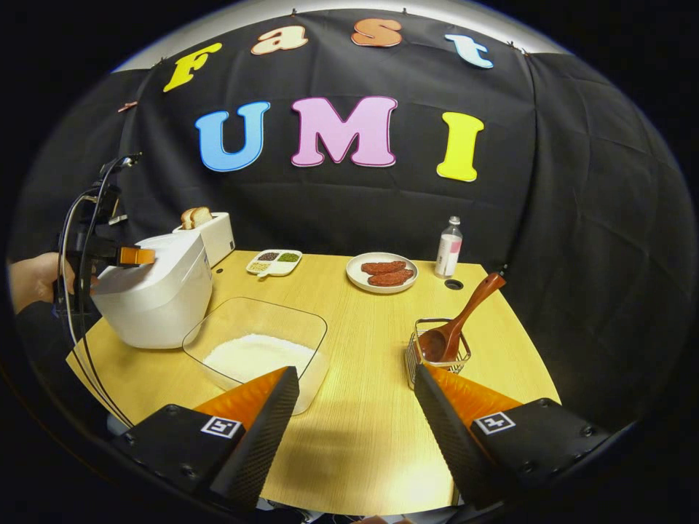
[request] Looking at this photo, is the spot at pixel (196, 278) farther from the camera than the table located at (360, 444)?
[reply] yep
[request] distance from camera to the spot at pixel (528, 306)? Measure in cm. Tell me briefly.
[reply] The spot at pixel (528, 306) sits about 73.5 cm away.
[request] If you stretched a string from the spot at pixel (331, 389) straight to the table located at (360, 444), how long would it be? Measure in cm. Tell me briefly.
[reply] 11.4 cm or so.
